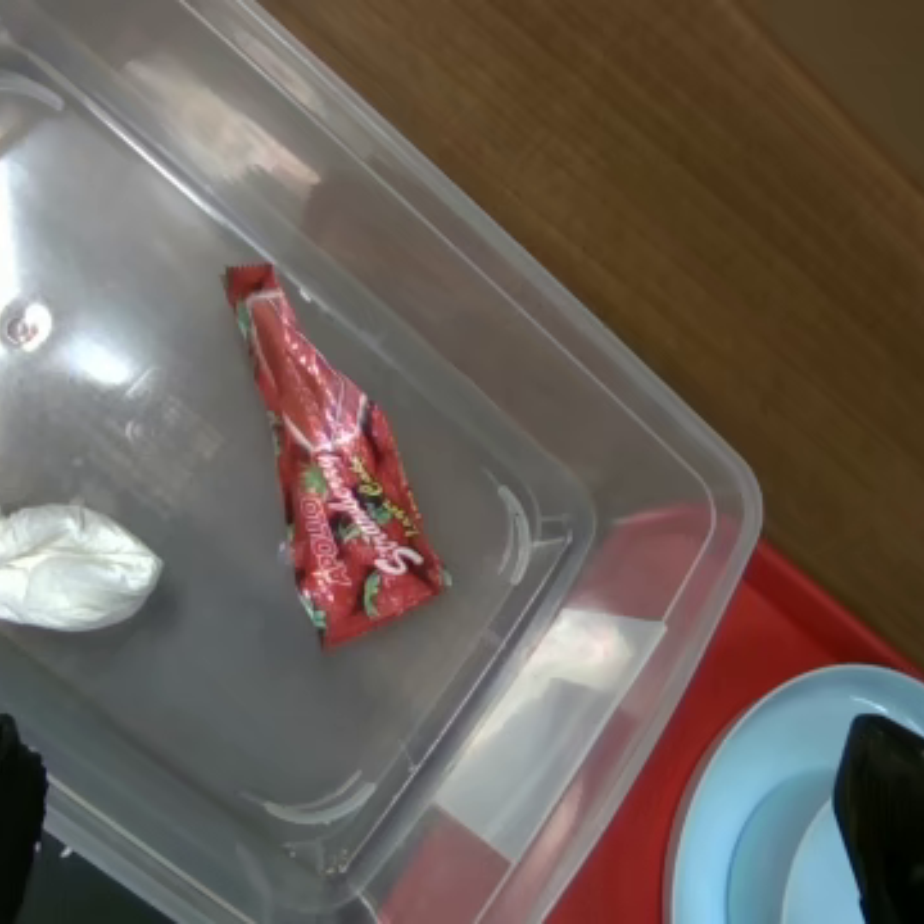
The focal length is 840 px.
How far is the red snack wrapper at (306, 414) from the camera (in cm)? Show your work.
True size ≈ 13.4 cm
Edge pixels: (249, 268), (386, 619)
Apparent size = √((386 − 249)² + (619 − 268)²) = 377 px
Depth = focal length × true size / apparent size = 840 × 13.4 / 377 = 29.9 cm
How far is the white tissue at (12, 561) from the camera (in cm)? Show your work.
True size ≈ 3.2 cm
Edge pixels: (8, 618), (16, 511)
Apparent size = √((16 − 8)² + (618 − 511)²) = 107 px
Depth = focal length × true size / apparent size = 840 × 3.2 / 107 = 25.1 cm
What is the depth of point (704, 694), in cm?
34.6
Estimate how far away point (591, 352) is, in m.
0.245
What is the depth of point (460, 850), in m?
0.252
